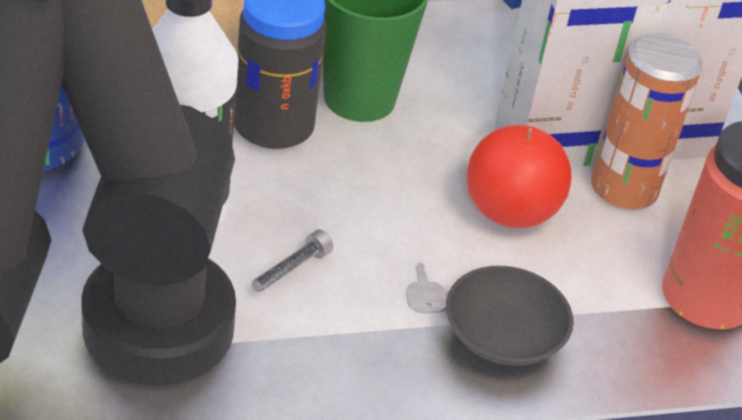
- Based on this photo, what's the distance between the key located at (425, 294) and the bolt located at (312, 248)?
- About 3.4 inches, straight-line.
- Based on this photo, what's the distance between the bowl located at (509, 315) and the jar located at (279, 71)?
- About 9.5 inches, straight-line.
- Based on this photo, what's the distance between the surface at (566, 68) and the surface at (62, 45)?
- About 16.5 inches, straight-line.
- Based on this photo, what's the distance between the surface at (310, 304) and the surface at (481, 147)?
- About 6.8 inches, straight-line.
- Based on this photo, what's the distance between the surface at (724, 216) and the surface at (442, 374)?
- About 8.4 inches, straight-line.
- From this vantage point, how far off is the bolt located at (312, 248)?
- Close to 40.7 inches.
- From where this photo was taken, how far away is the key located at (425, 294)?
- Looks like 40.5 inches.
